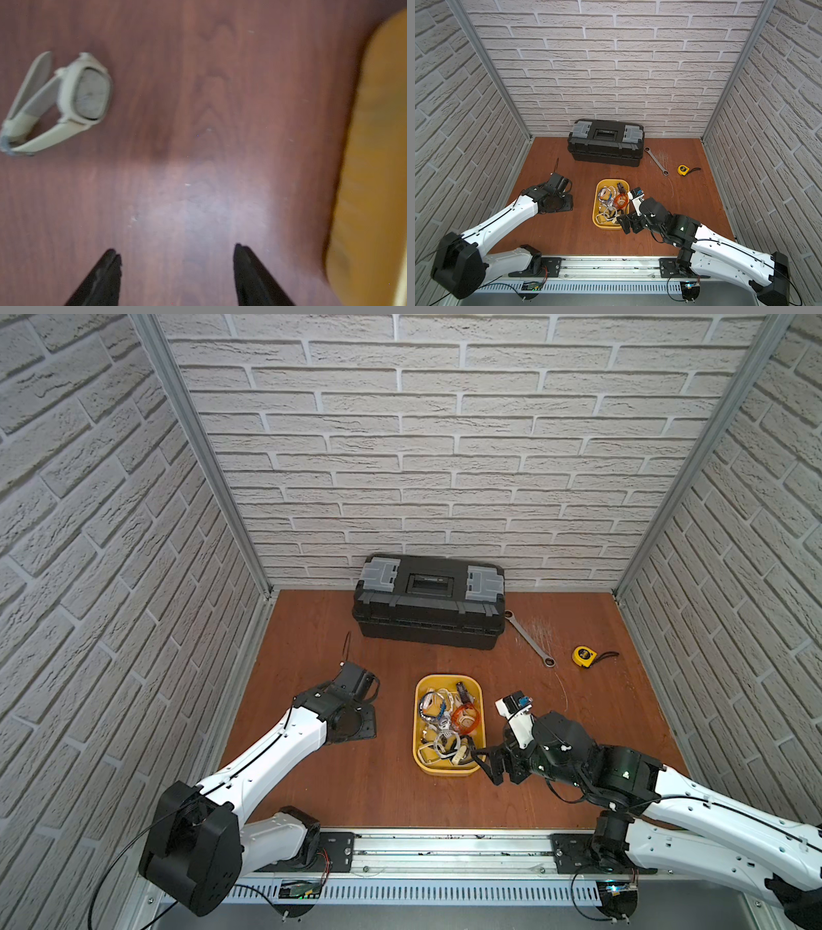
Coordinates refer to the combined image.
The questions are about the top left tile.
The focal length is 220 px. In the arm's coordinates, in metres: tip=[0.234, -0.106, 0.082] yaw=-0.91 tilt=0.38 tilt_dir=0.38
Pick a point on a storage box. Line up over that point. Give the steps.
Storage box: pixel (381, 147)
Going straight down, the gripper lands at: (170, 187)
Gap right in the image ≈ 0.128 m
Gap up in the image ≈ 0.032 m
Image right, in the arm's axes = (cos(yaw), sin(yaw)) = (cos(-0.91), sin(-0.91)) = (0.614, -0.790)
Image up, in the arm's axes = (-sin(yaw), cos(yaw)) = (0.790, 0.614)
Move = gap right · image right + gap up · image up = 0.128 · (0.614, -0.790) + 0.032 · (0.790, 0.614) = (0.104, -0.081) m
Goal = tip + move = (0.234, -0.106) + (0.104, -0.081) = (0.338, -0.187) m
Distance to move = √(0.104² + (-0.081)²) = 0.132 m
Lined up already (within 0.02 m)? 0.132 ≥ 0.02, so no
